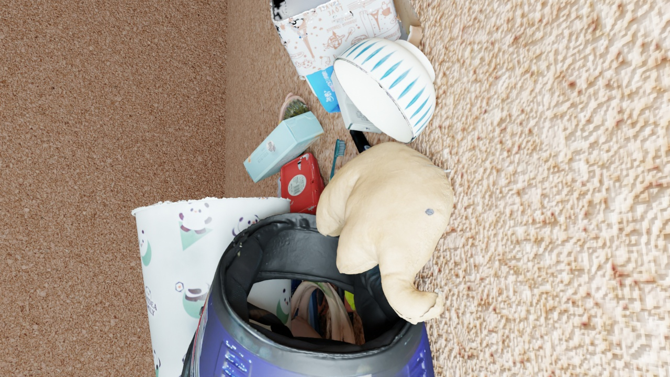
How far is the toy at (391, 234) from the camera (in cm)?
46.9
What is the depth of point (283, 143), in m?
0.892
